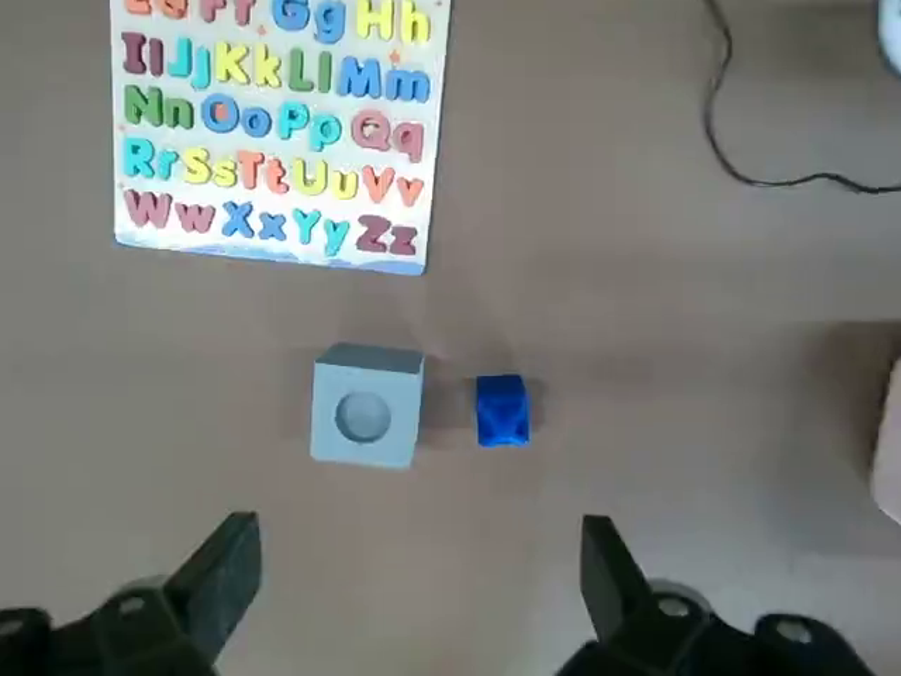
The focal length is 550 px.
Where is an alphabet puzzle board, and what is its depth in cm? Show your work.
Location: (276, 120)
Edge pixels: (116, 137), (437, 137)
Size in the image = 437 - 116 = 321 px
True size ≈ 29.8 cm
Depth = focal length * true size / size in the image = 550 * 29.8 / 321 = 51.1 cm
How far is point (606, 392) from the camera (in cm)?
54.9
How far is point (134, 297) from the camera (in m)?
0.537
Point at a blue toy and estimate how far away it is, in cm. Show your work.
Location: (501, 397)
Edge pixels: (476, 412), (528, 409)
Size in the image = sqrt((528 - 476)^2 + (412 - 409)^2) = 52 px
True size ≈ 4.6 cm
Depth = focal length * true size / size in the image = 550 * 4.6 / 52 = 48.7 cm
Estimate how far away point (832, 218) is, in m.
0.506
